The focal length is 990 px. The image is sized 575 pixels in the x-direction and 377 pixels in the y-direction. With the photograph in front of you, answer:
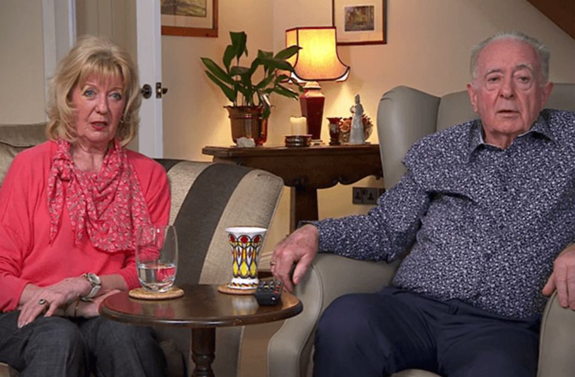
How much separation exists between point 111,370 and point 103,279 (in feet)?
0.73

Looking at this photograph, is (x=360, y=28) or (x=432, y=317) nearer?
(x=432, y=317)

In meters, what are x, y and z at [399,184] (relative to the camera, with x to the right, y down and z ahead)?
(0.29, -0.01, 2.54)

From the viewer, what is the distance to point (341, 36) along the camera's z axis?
5148 millimetres

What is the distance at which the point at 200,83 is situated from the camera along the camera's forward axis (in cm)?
488

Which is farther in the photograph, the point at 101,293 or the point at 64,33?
the point at 64,33

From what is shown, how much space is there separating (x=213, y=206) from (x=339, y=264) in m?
0.34

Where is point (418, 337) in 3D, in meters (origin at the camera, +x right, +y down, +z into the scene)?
(0.29, 0.33, 2.23)

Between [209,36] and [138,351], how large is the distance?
3043 mm

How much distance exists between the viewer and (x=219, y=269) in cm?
230

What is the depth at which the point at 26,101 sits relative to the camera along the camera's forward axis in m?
4.38

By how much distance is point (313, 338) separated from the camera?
7.39 ft

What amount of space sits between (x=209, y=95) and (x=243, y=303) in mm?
3142

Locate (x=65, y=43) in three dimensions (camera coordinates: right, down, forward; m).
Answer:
(-0.94, -0.62, 4.23)

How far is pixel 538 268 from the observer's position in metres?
2.26

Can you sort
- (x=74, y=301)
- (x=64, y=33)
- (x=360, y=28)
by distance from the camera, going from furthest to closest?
(x=360, y=28) → (x=64, y=33) → (x=74, y=301)

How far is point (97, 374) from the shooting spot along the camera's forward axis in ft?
6.95

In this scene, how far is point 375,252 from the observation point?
8.02 ft

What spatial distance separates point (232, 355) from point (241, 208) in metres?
0.35

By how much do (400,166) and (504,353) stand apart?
0.77 meters

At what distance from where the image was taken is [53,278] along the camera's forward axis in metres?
2.27

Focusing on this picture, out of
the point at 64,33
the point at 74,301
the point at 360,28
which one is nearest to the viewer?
the point at 74,301

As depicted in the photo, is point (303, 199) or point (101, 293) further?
point (303, 199)
